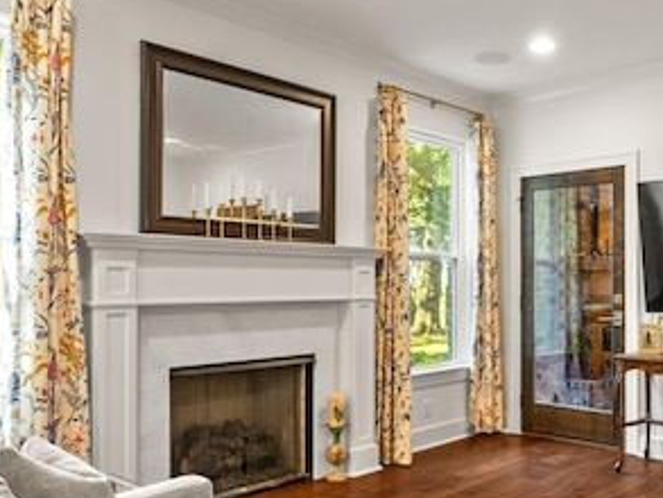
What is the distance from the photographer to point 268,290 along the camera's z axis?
4.13 metres

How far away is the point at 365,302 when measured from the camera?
4562 millimetres

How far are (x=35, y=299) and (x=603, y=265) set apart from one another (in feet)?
11.9

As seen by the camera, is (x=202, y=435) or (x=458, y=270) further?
(x=458, y=270)

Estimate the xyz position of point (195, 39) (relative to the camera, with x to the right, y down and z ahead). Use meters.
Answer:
(-0.68, -1.11, 3.99)

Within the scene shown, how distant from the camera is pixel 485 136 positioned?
540 cm

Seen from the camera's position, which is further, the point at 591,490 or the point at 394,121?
the point at 394,121

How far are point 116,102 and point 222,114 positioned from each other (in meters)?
0.58

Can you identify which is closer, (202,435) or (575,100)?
(202,435)

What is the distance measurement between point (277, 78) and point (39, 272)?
1.75 meters

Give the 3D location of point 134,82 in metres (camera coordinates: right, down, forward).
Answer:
(-0.94, -0.82, 3.78)

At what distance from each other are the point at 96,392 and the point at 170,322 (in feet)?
1.70

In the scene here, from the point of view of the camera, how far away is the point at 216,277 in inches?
155

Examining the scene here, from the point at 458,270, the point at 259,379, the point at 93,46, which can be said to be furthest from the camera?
the point at 458,270

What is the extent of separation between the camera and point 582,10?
371cm

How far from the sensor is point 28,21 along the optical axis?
3.42 metres

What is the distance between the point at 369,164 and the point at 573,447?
2560 millimetres

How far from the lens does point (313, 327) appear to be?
4.42 metres

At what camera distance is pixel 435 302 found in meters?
5.38

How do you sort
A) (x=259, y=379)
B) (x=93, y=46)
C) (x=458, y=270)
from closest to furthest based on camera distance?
1. (x=93, y=46)
2. (x=259, y=379)
3. (x=458, y=270)

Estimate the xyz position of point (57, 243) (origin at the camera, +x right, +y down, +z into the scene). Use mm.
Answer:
(-1184, -13, 3430)

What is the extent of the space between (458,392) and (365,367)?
44.0 inches

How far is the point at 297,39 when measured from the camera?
4.37m
